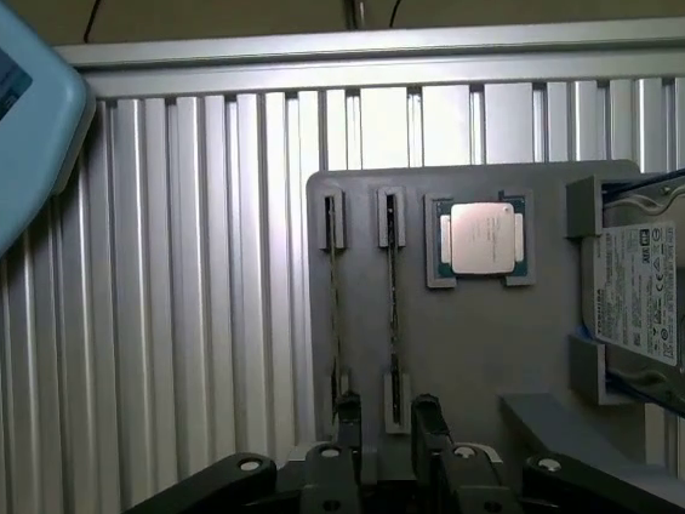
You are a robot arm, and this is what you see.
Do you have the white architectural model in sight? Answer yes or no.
no
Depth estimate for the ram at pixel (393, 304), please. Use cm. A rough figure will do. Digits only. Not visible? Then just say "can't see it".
29
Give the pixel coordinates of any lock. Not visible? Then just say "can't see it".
can't see it
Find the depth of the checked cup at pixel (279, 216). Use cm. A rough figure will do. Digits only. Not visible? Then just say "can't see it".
can't see it
